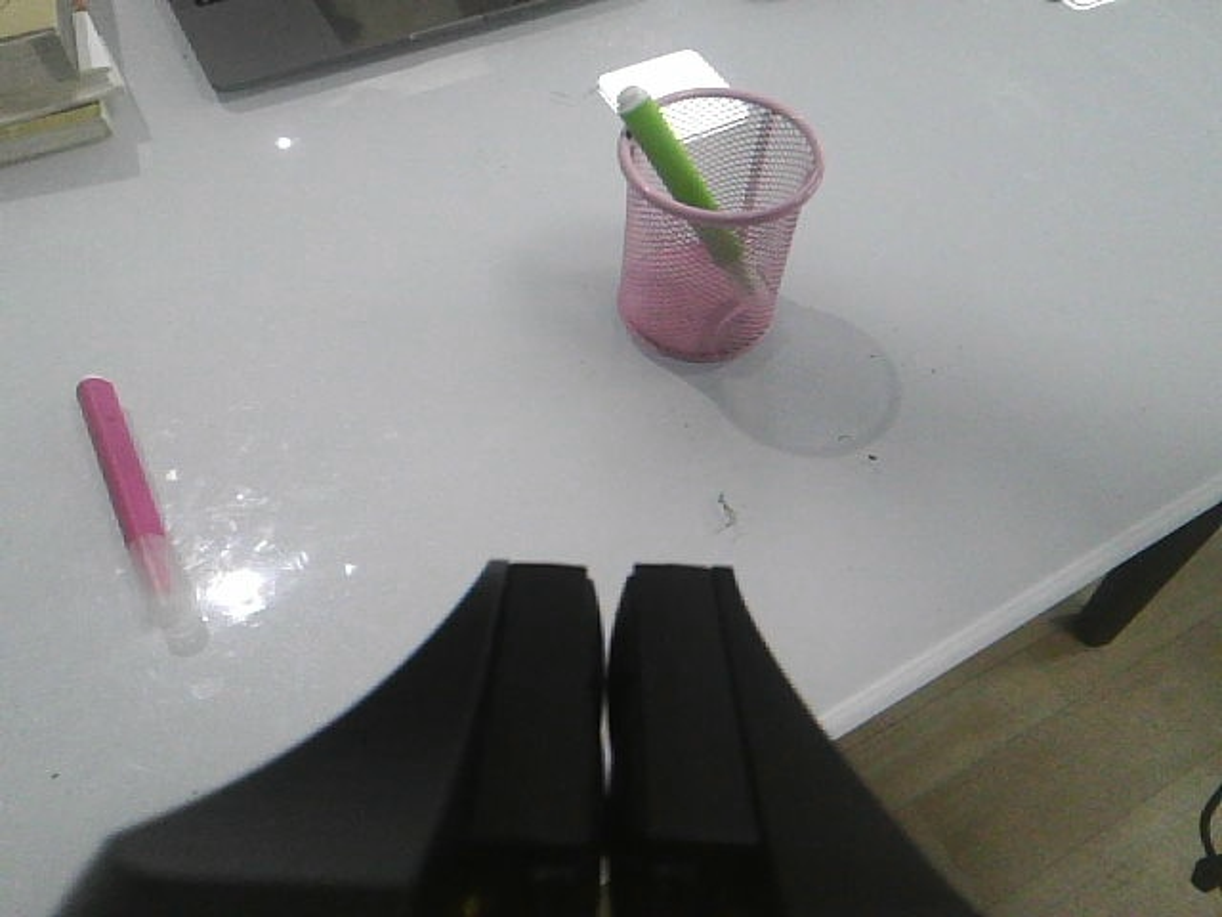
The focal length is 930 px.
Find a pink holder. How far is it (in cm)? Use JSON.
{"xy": [701, 310], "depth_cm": 43.3}
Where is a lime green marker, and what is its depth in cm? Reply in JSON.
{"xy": [655, 138], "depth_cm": 40.3}
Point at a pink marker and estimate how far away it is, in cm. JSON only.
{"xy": [172, 602], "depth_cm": 38.2}
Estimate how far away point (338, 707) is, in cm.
35.9
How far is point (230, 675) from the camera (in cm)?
36.5
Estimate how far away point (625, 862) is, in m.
0.076
